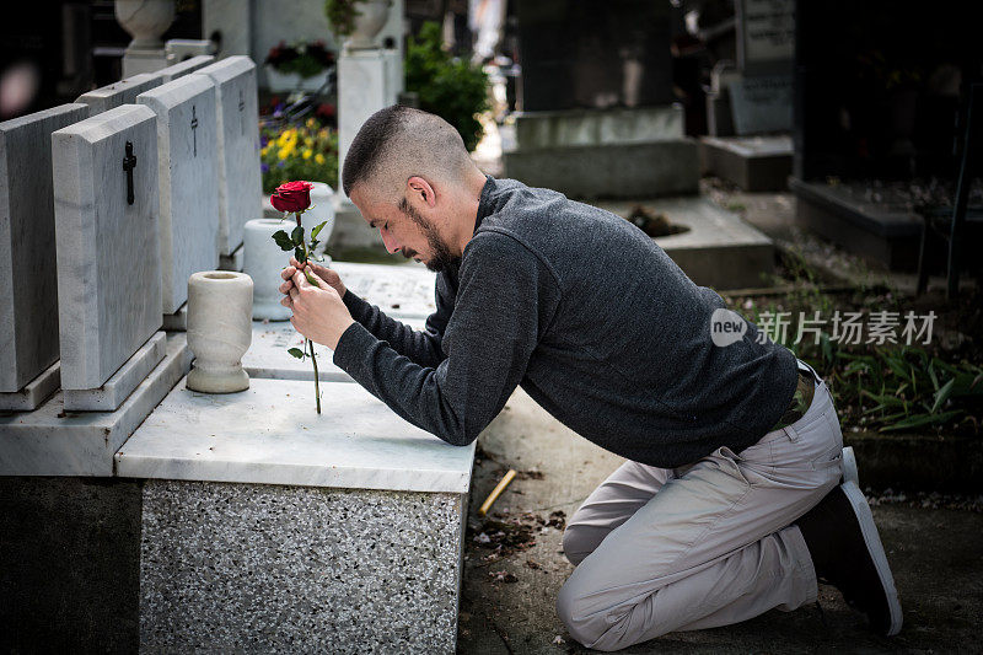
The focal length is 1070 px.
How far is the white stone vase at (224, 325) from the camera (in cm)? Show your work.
Endpoints: (221, 270), (217, 394)
Real size ≈ 34.6 cm
Size in pixels = √((221 - 217)² + (394 - 270)²) = 124 px
Distance = focal length · real size / size in pixels = 1070 · 34.6 / 124 = 298.6 cm
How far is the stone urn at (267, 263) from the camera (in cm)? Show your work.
Endpoints: (268, 218), (265, 320)
Real size ≈ 35.8 cm
Size in pixels = √((268 - 265)² + (320 - 218)²) = 102 px
Distance = focal length · real size / size in pixels = 1070 · 35.8 / 102 = 375.5 cm
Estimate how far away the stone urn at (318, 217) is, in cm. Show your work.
Endpoints: (328, 185), (314, 254)
Real size ≈ 26.5 cm
Size in pixels = √((328 - 314)² + (254 - 185)²) = 70 px
Distance = focal length · real size / size in pixels = 1070 · 26.5 / 70 = 405.1 cm
